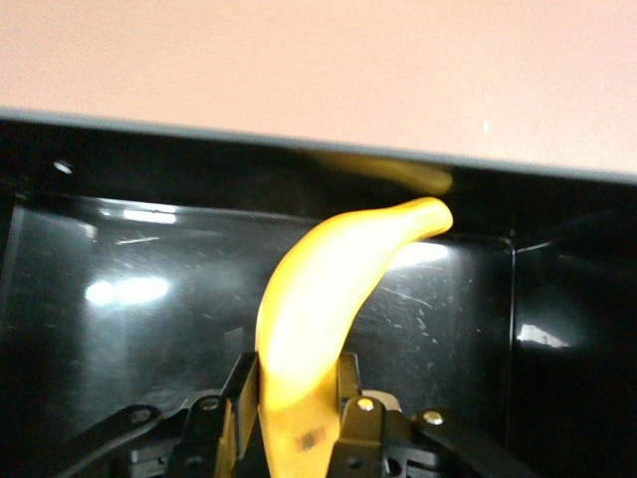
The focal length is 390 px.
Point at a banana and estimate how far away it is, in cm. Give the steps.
Pixel: (323, 279)
Edges: (264, 443), (382, 209)
Span in pixels = sqrt((382 - 264)**2 + (443 - 209)**2) = 262 px
Actual span ~ 10.4 cm
Depth = focal length * actual span / span in pixels = 390 * 10.4 / 262 = 15.5 cm
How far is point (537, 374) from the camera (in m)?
0.210
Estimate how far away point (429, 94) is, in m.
0.249
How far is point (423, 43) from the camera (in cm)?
25.4
